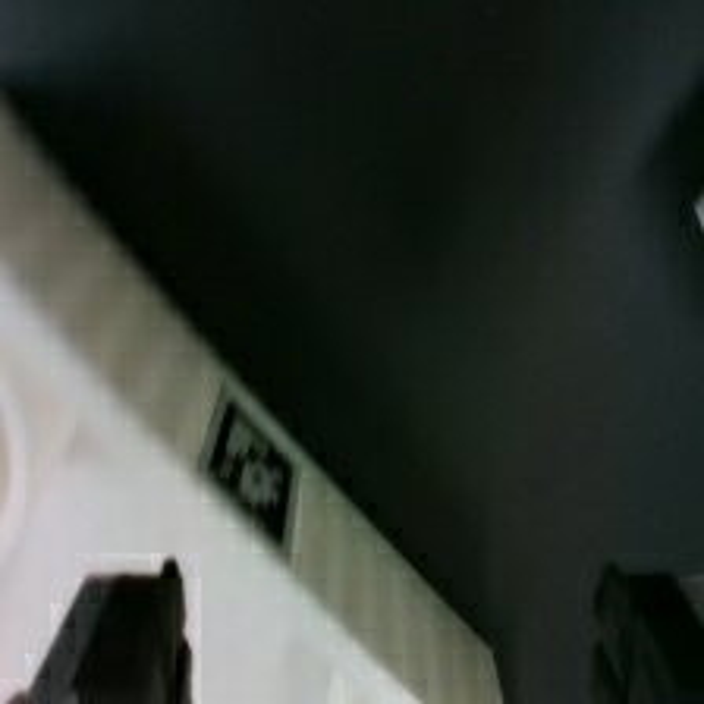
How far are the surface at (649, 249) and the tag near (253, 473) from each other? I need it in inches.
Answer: Close to 4.2in.
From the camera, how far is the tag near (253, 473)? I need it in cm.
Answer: 11.9cm.
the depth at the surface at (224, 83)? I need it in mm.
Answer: The surface at (224, 83) sits about 119mm away.
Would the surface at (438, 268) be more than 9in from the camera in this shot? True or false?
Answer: false
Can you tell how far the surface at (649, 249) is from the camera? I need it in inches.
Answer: Around 5.1in.
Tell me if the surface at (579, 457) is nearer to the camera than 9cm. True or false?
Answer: false
